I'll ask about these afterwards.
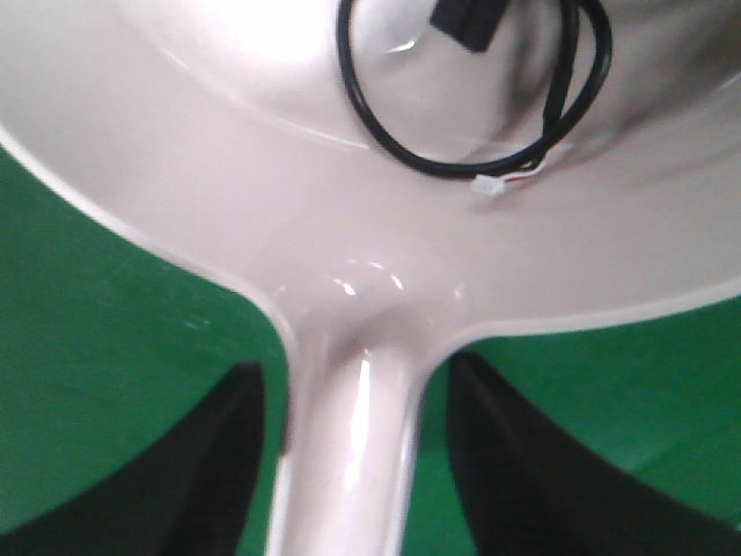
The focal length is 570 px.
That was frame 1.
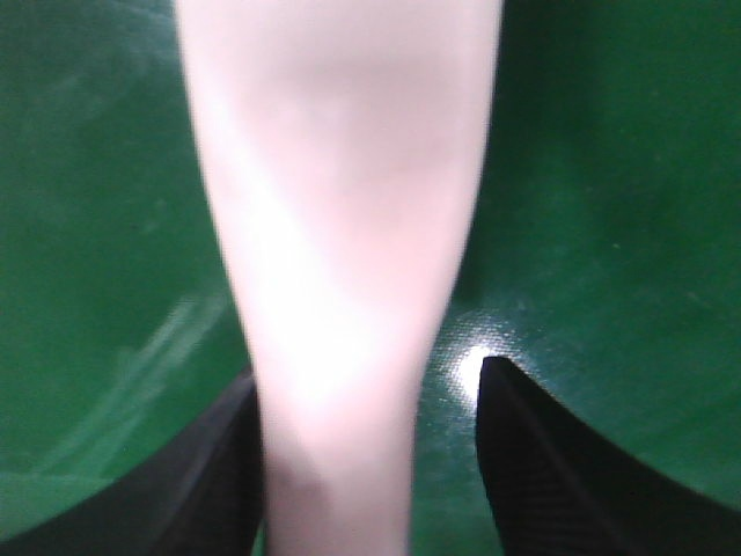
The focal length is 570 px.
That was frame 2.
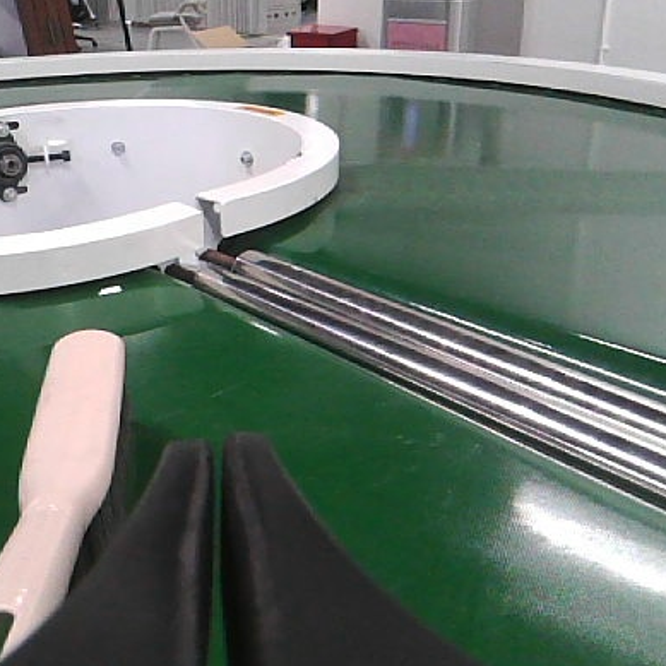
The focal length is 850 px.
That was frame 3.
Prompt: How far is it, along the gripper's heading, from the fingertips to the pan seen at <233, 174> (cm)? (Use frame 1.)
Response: Measured along the approach axis, the fingertips are short of the pan seen at <233, 174> by 3 cm.

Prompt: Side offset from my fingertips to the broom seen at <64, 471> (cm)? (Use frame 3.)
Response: The side-to-side move that centers the gripper on the broom seen at <64, 471> is 6 cm to the left.

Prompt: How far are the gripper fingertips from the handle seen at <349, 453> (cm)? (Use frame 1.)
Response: The gap between the jaw tips and the handle seen at <349, 453> is about 1 cm.

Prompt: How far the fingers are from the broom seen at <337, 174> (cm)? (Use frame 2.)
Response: The Euclidean distance from the gripper fingertips to the broom seen at <337, 174> is 6 cm.

